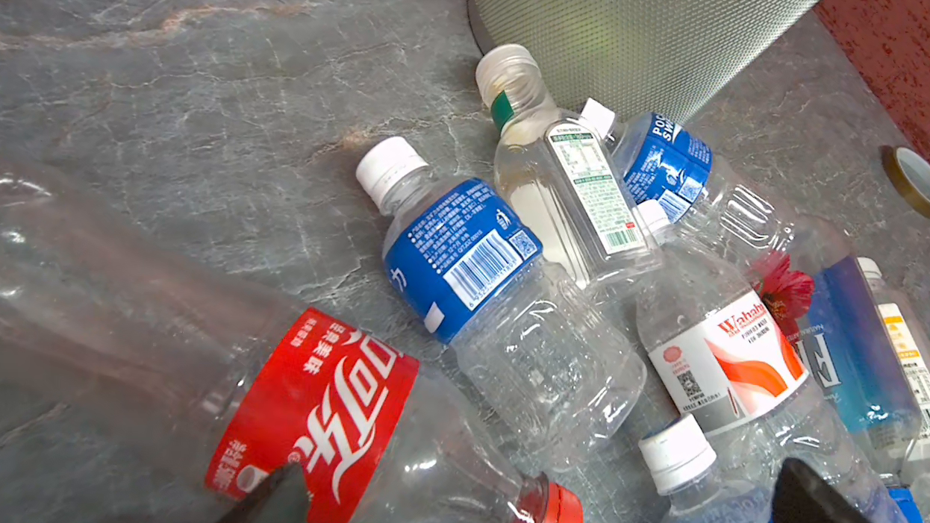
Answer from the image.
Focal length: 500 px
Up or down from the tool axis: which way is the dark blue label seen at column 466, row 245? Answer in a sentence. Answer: The gripper should go down.
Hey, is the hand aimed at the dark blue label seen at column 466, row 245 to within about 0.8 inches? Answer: no
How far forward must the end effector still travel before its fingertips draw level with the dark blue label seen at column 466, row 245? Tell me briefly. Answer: About 4.9 inches.
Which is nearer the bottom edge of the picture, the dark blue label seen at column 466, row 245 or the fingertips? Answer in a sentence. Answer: The fingertips are closer to the bottom edge than the dark blue label seen at column 466, row 245.
